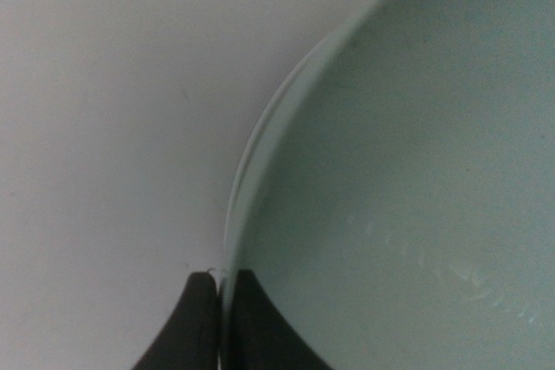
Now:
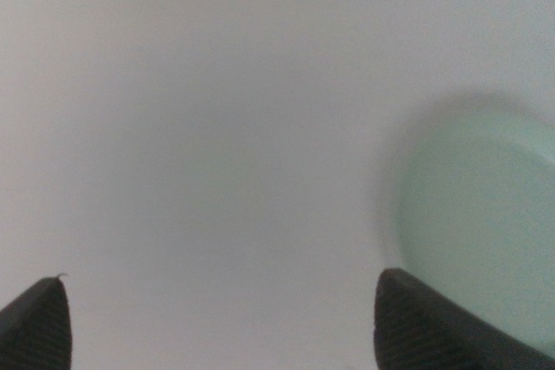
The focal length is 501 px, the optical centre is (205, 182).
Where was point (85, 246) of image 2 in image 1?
out of view
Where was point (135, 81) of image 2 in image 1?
out of view
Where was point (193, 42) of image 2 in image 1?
out of view
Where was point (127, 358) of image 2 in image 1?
out of view
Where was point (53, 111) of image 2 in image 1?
out of view
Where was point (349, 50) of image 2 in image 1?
out of view
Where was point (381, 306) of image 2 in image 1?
on the gripper
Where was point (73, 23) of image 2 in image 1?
out of view
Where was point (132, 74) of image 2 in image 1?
out of view
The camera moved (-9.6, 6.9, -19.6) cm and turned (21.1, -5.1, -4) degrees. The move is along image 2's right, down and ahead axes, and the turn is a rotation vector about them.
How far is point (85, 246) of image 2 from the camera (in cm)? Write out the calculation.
Match in image 1: out of view, so can't triangulate
Depth ≈ 34.3 cm
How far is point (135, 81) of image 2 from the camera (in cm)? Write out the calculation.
Match in image 1: out of view, so can't triangulate
Depth ≈ 37.5 cm
